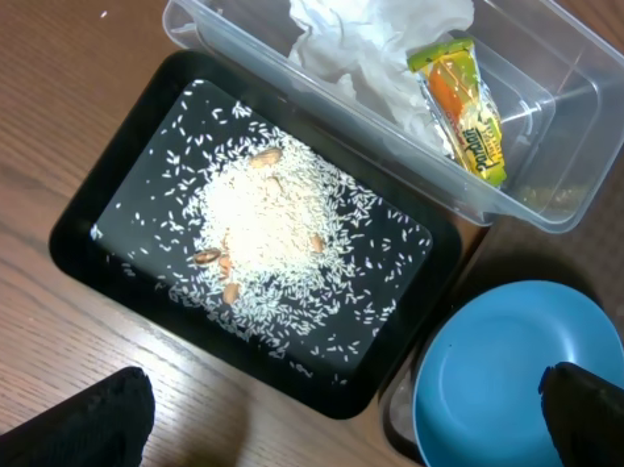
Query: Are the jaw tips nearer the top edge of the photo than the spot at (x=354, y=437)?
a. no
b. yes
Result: b
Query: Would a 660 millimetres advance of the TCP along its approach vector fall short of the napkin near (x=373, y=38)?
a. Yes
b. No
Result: b
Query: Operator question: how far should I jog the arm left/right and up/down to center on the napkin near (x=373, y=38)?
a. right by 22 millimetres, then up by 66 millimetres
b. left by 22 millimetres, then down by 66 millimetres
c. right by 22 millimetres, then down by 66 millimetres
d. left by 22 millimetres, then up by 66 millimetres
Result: a
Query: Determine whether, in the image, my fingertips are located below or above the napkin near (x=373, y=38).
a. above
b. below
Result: b
